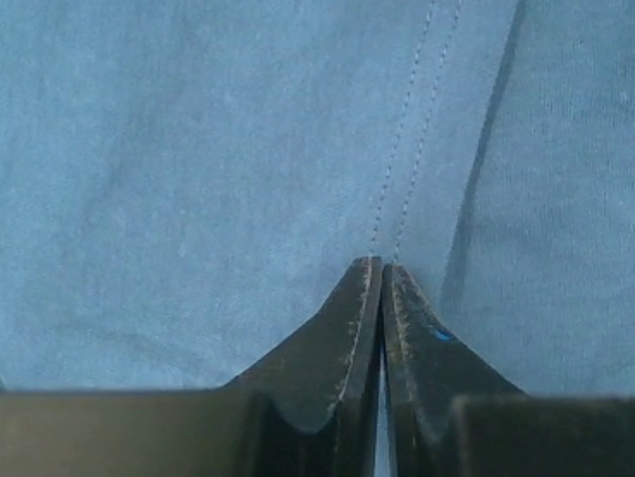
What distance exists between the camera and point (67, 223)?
0.17 m

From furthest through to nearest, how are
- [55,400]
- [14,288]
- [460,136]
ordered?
[14,288]
[460,136]
[55,400]

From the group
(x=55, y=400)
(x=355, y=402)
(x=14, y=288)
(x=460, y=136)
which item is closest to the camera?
(x=55, y=400)

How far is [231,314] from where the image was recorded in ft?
0.55

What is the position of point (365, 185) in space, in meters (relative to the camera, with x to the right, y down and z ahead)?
(0.012, -0.013, 0.159)

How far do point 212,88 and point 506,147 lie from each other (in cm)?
7.1

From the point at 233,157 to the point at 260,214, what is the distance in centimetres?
1.5

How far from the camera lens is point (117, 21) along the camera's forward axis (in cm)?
16.3

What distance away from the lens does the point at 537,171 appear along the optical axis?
6.07 inches

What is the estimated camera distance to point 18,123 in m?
0.17

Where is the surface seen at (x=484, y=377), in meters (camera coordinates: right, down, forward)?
(0.021, 0.017, 0.084)

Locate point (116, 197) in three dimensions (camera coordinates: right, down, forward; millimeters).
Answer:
(-48, -10, 169)

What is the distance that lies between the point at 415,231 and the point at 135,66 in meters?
0.08

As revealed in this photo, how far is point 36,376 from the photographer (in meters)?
0.18

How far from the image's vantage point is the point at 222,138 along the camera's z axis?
0.537 feet

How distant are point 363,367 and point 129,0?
115 millimetres

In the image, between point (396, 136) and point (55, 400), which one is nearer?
point (55, 400)

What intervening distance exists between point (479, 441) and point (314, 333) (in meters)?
0.07

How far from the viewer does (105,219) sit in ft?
0.56

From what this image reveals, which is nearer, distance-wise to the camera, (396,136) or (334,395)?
(334,395)

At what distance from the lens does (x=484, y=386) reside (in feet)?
0.26

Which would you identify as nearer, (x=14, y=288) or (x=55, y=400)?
(x=55, y=400)
